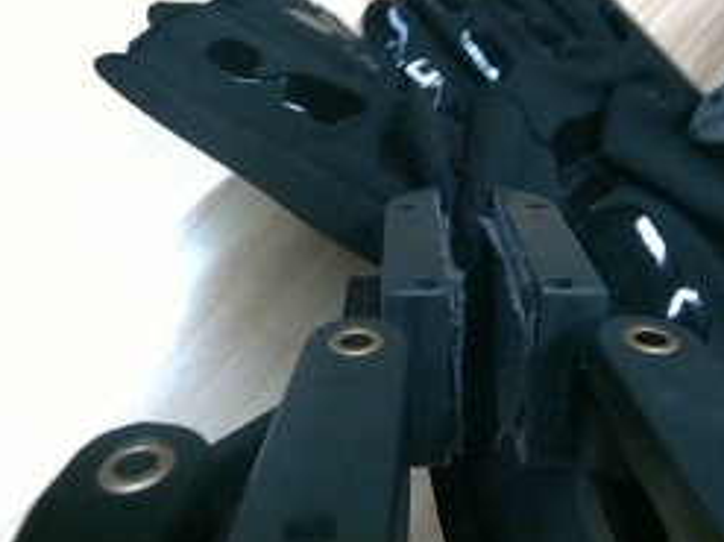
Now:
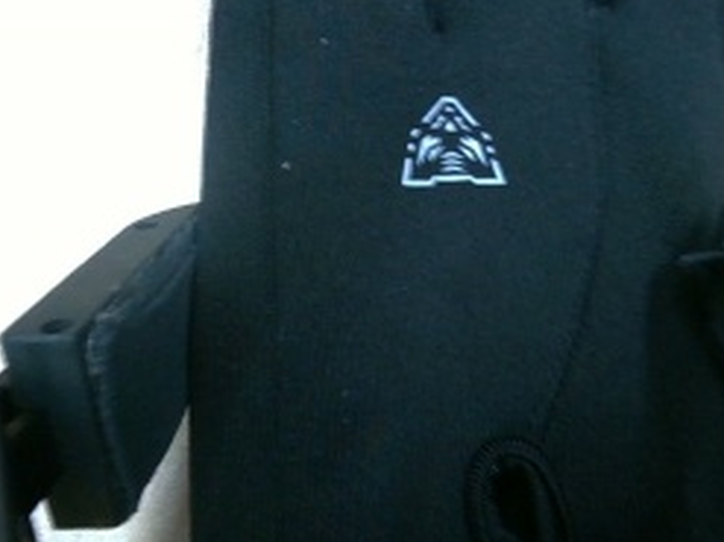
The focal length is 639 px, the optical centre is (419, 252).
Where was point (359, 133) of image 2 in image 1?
[550, 131]
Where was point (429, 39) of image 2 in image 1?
[598, 101]
